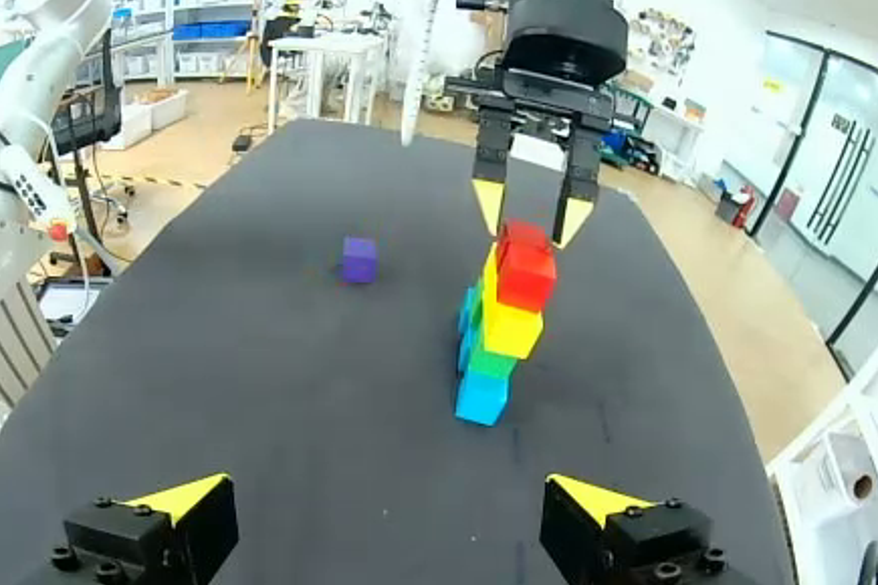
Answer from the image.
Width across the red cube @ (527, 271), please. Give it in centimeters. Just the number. 3.5
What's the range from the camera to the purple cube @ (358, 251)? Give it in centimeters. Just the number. 38.4
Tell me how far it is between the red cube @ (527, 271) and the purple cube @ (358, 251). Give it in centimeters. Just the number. 18.3
